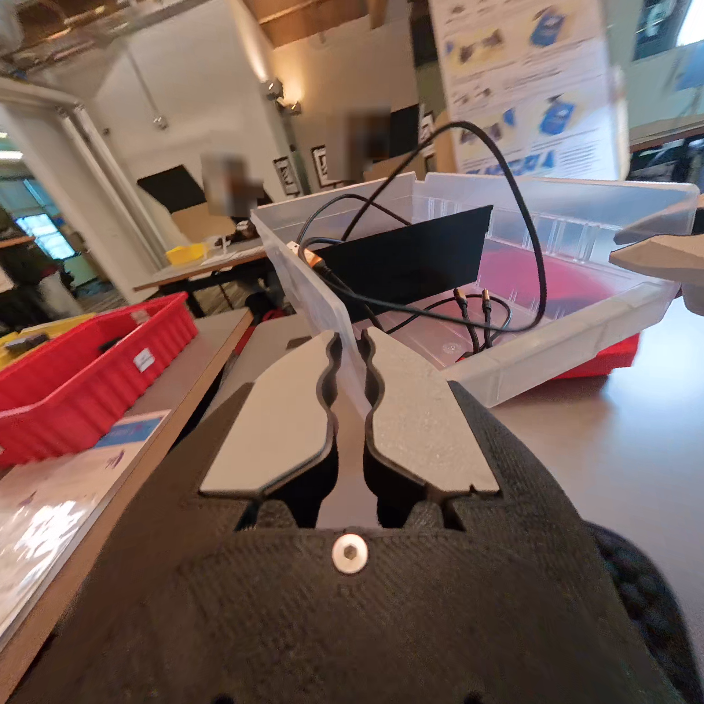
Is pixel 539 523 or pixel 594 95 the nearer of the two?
pixel 539 523

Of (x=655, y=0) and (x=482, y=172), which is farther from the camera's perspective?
(x=655, y=0)

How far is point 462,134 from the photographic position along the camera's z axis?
0.589 meters

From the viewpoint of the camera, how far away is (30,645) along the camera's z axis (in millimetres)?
259

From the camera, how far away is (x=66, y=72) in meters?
3.600

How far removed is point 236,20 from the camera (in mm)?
3367

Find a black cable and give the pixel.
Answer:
[533,236]

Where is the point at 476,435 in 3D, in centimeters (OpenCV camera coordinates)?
(3.2, 2.2, 7.6)

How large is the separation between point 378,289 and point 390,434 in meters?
0.198

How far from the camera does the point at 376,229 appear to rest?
356mm

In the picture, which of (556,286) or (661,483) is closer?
(556,286)

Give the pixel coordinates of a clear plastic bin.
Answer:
(552, 354)

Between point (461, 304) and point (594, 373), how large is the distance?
10.60 inches

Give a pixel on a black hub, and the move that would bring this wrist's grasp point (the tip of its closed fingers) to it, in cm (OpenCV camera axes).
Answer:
(400, 259), offset (4.1, -6.9, 10.5)

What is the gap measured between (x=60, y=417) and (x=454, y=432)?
1.842 feet

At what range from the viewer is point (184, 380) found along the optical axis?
0.562 metres

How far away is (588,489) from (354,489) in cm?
23.7

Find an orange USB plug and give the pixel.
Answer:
(312, 259)

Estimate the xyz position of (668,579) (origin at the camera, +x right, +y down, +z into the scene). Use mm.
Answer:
(239, 172, 223)

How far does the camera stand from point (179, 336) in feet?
2.253

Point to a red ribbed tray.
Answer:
(95, 354)

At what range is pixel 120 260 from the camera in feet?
14.359
